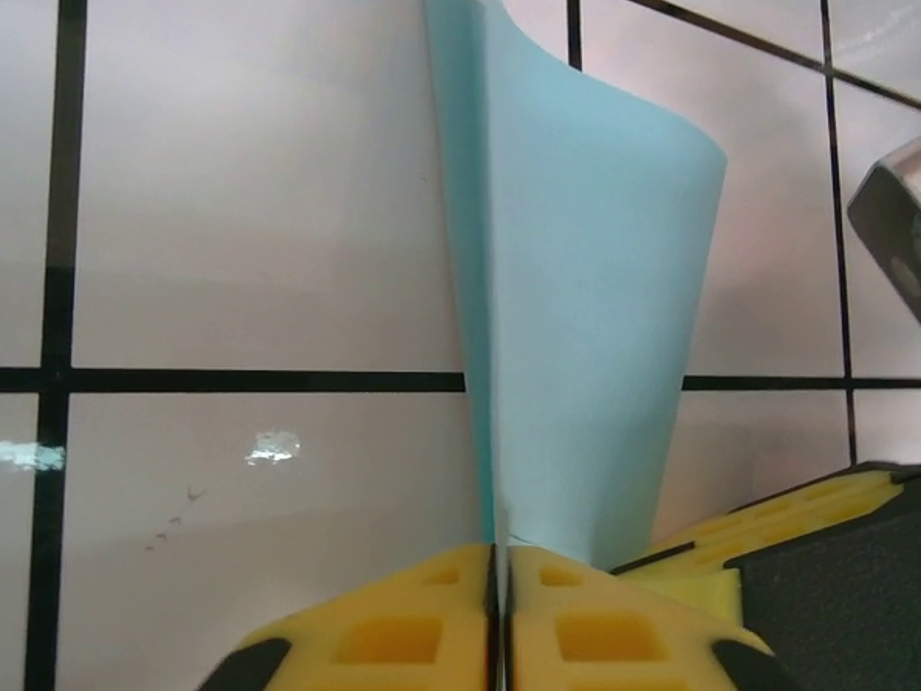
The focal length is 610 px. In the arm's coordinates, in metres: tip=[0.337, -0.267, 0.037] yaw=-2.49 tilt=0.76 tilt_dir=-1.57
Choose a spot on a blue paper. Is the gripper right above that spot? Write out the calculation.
Blue paper: pixel (590, 188)
Spot straight below the gripper: (425, 541)
Offset right in the picture ≈ 0.039 m
Offset up in the picture ≈ 0.078 m
Picture right, in the arm's axes = (cos(yaw), sin(yaw)) = (cos(-2.49), sin(-2.49)) = (-0.795, -0.606)
Picture up, in the arm's axes = (-sin(yaw), cos(yaw)) = (0.606, -0.795)
Move = offset right × picture right + offset up × picture up = 0.039 × (-0.795, -0.606) + 0.078 × (0.606, -0.795) = (0.016, -0.086) m
Target = tip + move = (0.337, -0.267) + (0.016, -0.086) = (0.353, -0.353) m
Length of the move = √(0.016² + (-0.086)²) = 0.087 m
Lined up (within 0.02 m)? 0.087 ≥ 0.02, so no
